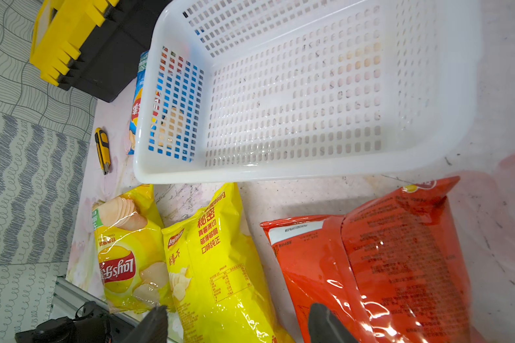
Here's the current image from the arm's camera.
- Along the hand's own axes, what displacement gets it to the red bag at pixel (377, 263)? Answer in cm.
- Go 10.4 centimetres right, 2.9 centimetres down and 6.2 centimetres forward.
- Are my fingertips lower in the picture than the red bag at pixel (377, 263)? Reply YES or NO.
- YES.
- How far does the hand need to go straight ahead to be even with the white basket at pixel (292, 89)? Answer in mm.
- 277 millimetres in the pointing direction.
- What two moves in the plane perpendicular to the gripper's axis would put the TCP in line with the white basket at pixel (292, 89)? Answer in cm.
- Go 7.7 centimetres right and 7.0 centimetres up.
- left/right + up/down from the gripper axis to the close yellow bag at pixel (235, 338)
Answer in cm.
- You'd move 0.2 centimetres left and 15.3 centimetres down.
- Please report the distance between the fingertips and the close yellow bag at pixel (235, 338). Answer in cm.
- 17.5 centimetres in a straight line.
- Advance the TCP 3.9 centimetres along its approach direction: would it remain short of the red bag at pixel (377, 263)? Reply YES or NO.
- YES.
